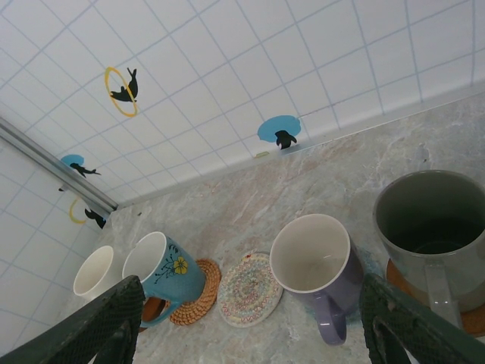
Judging by the image, how wide do you think the purple cup at (314,265) is?
approximately 6.8cm
how far away is the grey cup at (432,227) from the camera in this shot
approximately 28.7cm
From where this photo was taken, how far away is the empty pastel woven coaster at (249,290)?
approximately 41.0cm
At what distance from the camera does the blue flowered cup at (163,273) appear?
approximately 38.7cm
